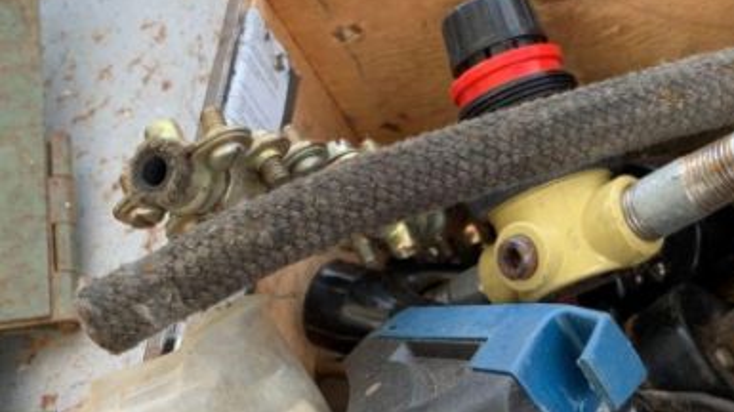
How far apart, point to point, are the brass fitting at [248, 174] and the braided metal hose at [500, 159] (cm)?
~7.4 cm.
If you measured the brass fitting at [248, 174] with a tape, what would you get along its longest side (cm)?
~8.8 cm.
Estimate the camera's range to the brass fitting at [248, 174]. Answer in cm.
~59.0 cm.
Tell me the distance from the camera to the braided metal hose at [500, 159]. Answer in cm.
~56.6 cm.
